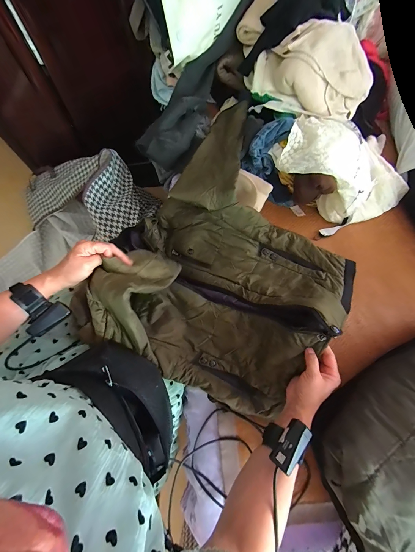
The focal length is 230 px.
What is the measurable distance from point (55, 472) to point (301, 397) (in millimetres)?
358

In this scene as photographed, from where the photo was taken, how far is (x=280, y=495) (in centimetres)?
33.9

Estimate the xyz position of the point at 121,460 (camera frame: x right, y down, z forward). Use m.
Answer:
(-0.091, 0.195, 0.247)

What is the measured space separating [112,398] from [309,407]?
331mm

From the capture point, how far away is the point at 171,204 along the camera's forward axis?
2.279 feet

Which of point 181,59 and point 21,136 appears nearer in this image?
point 181,59

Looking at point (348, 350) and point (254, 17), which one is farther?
point (254, 17)

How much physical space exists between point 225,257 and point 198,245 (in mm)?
85

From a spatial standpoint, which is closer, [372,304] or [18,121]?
[372,304]

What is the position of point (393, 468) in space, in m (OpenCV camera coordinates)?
(0.260, 0.270, 0.328)

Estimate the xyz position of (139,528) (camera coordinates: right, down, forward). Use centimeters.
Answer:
(-5.9, 21.9, 20.3)

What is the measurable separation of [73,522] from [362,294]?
26.88 inches

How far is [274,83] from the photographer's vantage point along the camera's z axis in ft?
2.168

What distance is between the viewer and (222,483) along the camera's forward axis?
480mm

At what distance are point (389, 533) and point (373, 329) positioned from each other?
0.381 metres

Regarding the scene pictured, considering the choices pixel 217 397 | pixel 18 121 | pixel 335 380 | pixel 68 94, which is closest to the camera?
pixel 335 380

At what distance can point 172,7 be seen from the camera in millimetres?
590

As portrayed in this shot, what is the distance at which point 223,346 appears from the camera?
54.7 centimetres

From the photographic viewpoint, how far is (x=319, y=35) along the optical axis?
24.71 inches

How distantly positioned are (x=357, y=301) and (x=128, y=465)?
1.985 feet

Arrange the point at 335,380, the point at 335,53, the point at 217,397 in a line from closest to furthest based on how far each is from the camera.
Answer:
the point at 335,380, the point at 217,397, the point at 335,53

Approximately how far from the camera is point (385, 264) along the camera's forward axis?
65.6cm

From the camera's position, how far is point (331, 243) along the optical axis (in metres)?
0.665
